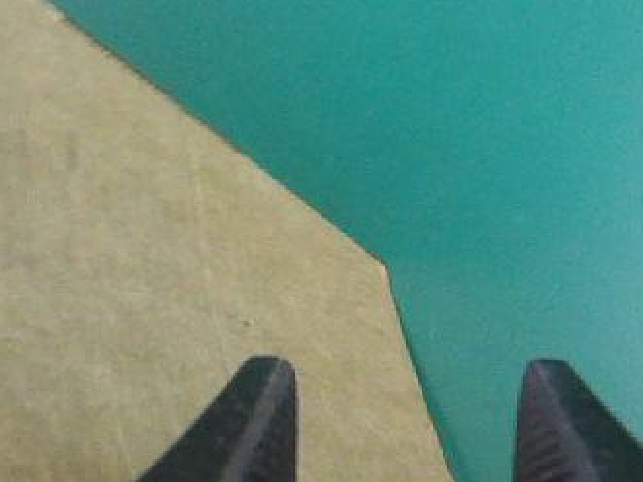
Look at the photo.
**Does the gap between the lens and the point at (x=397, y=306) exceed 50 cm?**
No.

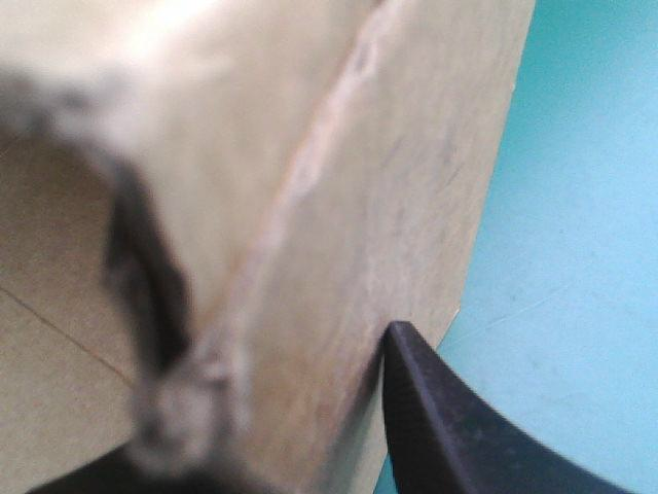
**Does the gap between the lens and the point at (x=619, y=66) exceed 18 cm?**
Yes.

